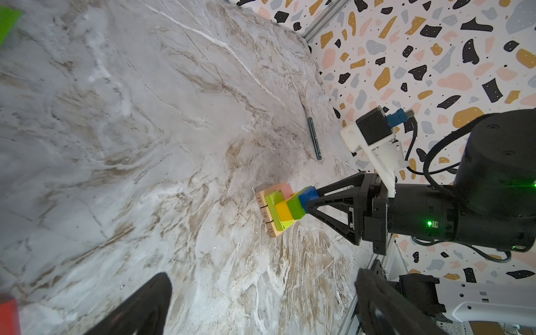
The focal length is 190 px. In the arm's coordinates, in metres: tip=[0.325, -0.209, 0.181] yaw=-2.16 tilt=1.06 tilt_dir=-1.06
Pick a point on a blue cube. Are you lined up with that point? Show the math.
Blue cube: at (308, 196)
Going straight down, the gripper lands at: (166, 276)
Offset right in the picture ≈ 0.157 m
Offset up in the picture ≈ 0.099 m
Picture right, in the arm's axes = (cos(yaw), sin(yaw)) = (cos(-2.16), sin(-2.16)) = (-0.556, -0.831)
Picture up, in the arm's axes = (-sin(yaw), cos(yaw)) = (0.831, -0.556)
Move = offset right × picture right + offset up × picture up = 0.157 × (-0.556, -0.831) + 0.099 × (0.831, -0.556) = (-0.005, -0.186) m
Goal = tip + move = (0.325, -0.209) + (-0.005, -0.186) = (0.320, -0.395) m
Length of the move = √((-0.005)² + (-0.186)²) = 0.186 m
Lined up (within 0.02 m)? 0.186 ≥ 0.02, so no
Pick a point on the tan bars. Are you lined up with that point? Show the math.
Tan bars: at (265, 214)
Going straight down, the gripper lands at: (166, 276)
Offset right in the picture ≈ 0.140 m
Offset up in the picture ≈ 0.086 m
Picture right, in the arm's axes = (cos(yaw), sin(yaw)) = (cos(-2.16), sin(-2.16)) = (-0.556, -0.831)
Picture up, in the arm's axes = (-sin(yaw), cos(yaw)) = (0.831, -0.556)
Move = offset right × picture right + offset up × picture up = 0.140 × (-0.556, -0.831) + 0.086 × (0.831, -0.556) = (-0.006, -0.164) m
Goal = tip + move = (0.325, -0.209) + (-0.006, -0.164) = (0.319, -0.373) m
Length of the move = √((-0.006)² + (-0.164)²) = 0.164 m
Lined up (within 0.02 m)? 0.164 ≥ 0.02, so no
